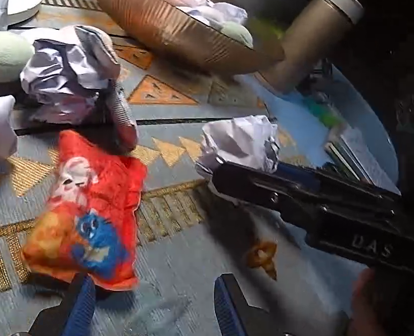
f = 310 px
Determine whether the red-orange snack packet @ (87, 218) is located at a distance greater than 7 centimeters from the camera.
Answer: Yes.
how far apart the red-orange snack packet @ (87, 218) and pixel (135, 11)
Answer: Roughly 19.9 centimeters.
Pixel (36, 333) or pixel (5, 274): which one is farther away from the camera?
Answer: Pixel (5, 274).
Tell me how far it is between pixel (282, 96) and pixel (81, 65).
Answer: Roughly 38.4 centimeters.
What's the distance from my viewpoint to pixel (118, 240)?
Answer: Roughly 13.3 centimeters.
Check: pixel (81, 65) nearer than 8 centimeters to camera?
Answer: No.
